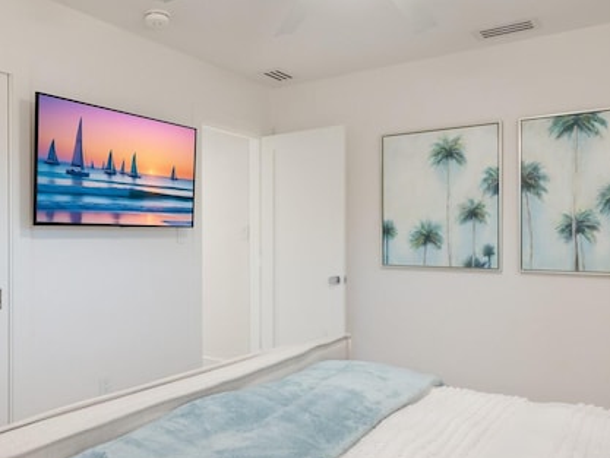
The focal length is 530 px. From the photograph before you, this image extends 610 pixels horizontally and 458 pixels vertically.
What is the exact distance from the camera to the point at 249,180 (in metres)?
4.54

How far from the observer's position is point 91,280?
289 cm

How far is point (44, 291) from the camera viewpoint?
2.64m

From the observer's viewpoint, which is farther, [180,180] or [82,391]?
[180,180]

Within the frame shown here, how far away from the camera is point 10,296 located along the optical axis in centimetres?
248

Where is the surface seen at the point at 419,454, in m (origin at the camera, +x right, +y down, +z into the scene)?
(0.32, 0.63, 1.50)

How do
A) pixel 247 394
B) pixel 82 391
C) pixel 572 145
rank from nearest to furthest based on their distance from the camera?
pixel 247 394, pixel 82 391, pixel 572 145

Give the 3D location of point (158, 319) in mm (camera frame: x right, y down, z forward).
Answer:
(-931, 576, 3297)

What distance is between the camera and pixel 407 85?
3865 millimetres

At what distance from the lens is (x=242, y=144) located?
4785 millimetres

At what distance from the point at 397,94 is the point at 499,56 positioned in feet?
2.25

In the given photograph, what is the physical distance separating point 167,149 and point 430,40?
1768mm

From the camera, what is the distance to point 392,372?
2.17 metres

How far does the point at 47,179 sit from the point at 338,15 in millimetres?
1790

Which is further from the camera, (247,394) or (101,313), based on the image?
(101,313)

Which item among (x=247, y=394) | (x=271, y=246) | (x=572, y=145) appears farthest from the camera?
(x=271, y=246)

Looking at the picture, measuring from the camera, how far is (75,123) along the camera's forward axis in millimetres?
2694

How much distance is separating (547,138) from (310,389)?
2.39m

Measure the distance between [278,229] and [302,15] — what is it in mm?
2166

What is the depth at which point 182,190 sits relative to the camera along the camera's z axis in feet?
11.0

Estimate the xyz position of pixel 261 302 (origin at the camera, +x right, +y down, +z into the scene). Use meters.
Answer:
(-0.36, 0.58, 4.22)

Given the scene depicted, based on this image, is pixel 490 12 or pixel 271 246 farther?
pixel 271 246

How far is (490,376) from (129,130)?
272 centimetres
